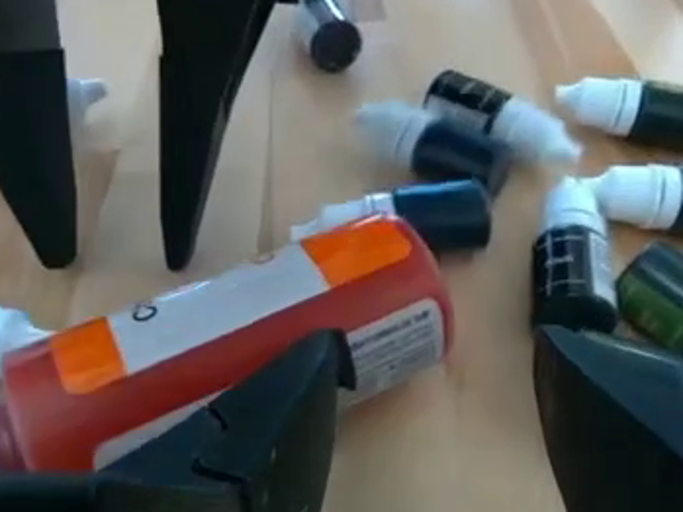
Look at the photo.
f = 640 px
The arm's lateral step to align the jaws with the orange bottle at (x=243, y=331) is 3.3 centimetres left.
